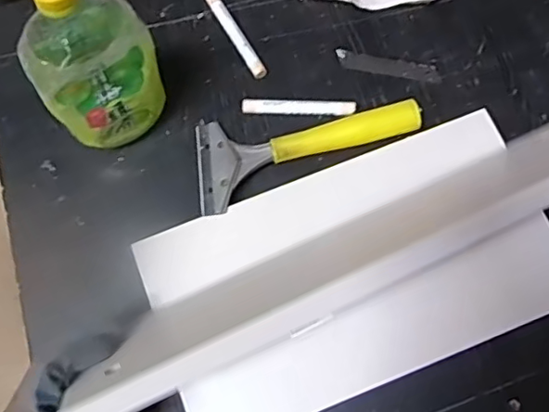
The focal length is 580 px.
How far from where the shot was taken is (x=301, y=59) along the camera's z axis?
1.938ft

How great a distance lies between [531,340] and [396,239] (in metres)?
0.14

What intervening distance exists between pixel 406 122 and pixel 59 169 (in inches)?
12.95

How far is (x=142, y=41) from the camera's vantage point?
477 mm

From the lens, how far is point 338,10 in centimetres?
60.5

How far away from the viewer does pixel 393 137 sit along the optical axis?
0.54 metres

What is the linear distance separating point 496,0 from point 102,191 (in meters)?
0.44

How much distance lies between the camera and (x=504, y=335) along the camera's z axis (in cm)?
50.0

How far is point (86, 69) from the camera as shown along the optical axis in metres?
0.45

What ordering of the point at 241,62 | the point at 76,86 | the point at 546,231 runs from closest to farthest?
1. the point at 76,86
2. the point at 546,231
3. the point at 241,62

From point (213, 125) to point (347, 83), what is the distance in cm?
14.0

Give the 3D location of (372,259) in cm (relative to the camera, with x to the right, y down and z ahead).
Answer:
(9.1, 5.0, 54.5)

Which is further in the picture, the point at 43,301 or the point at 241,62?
the point at 241,62

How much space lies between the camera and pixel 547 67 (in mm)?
578

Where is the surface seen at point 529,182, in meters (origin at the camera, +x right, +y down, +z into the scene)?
(0.226, -0.021, 0.518)

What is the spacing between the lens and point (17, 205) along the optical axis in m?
0.54

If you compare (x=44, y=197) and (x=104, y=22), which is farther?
(x=44, y=197)

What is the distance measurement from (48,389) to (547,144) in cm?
44.3

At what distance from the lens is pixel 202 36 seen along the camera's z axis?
1.961 ft

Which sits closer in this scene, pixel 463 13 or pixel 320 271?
pixel 320 271

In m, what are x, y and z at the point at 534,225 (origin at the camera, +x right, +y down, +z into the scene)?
(0.230, 0.018, 0.515)

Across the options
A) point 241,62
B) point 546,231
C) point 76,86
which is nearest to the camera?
point 76,86

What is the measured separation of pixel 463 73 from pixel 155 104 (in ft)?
0.99
